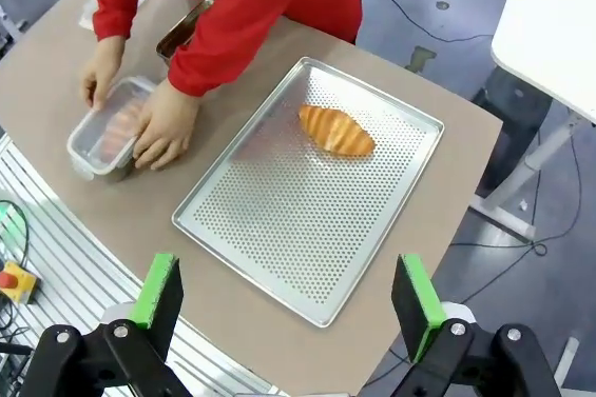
Q1. If a camera held a short fixed distance away must tile images to capture a whole object, which of the tray seen at (x=299, y=217) or the golden croissant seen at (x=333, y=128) would need more tiles?
A1. The tray

Q2. If a lid made to fit the golden croissant were put over the tray seen at (x=299, y=217), would it be too small?
A2. Yes

